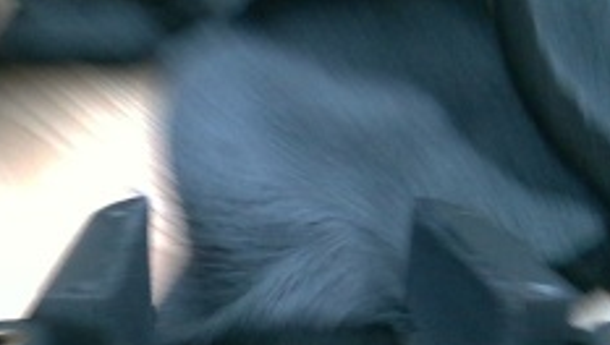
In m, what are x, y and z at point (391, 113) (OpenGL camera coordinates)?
(0.020, 0.014, -0.141)

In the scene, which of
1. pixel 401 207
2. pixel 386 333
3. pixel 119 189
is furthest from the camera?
pixel 119 189

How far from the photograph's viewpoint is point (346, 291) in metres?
0.097

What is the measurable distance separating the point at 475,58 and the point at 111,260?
114mm

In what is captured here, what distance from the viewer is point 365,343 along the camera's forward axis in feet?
0.315

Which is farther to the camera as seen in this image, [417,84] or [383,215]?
[417,84]

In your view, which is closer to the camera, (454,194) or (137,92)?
(454,194)

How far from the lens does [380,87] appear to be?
0.151 metres

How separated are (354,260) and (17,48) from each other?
135 mm

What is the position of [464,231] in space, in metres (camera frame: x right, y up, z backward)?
(0.023, -0.009, -0.086)

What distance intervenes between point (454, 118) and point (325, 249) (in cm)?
6.0

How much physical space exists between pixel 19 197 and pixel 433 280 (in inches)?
4.59

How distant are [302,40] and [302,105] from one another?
0.034 metres

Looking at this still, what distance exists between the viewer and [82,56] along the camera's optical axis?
0.173m

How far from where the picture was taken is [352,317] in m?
0.096

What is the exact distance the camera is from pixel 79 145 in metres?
0.157

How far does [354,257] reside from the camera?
10.1cm

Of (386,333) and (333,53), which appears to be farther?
(333,53)

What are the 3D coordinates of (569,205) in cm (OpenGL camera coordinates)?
(5.4, -0.7, -12.4)

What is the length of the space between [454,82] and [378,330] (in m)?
0.077

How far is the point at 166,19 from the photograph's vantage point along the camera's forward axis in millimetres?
173

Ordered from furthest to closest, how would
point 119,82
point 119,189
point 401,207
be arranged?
point 119,82
point 119,189
point 401,207

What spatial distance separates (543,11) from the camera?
14.9 centimetres
